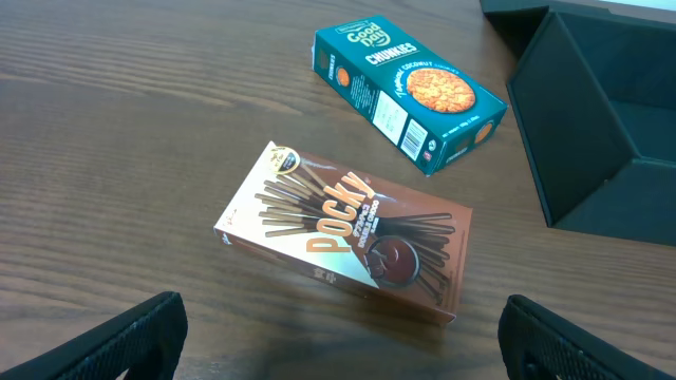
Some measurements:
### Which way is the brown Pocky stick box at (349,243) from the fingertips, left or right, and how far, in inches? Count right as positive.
+0.2

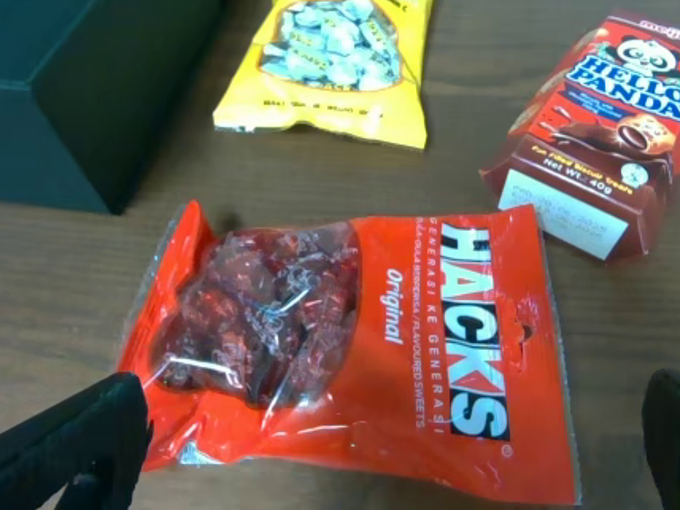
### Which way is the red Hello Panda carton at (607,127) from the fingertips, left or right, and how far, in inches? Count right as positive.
+3.9

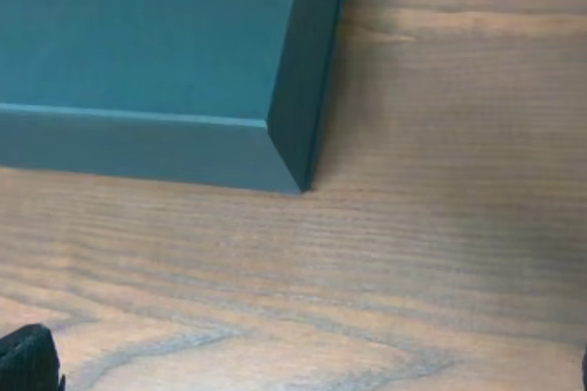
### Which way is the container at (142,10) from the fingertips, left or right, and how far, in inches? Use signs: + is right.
-3.3

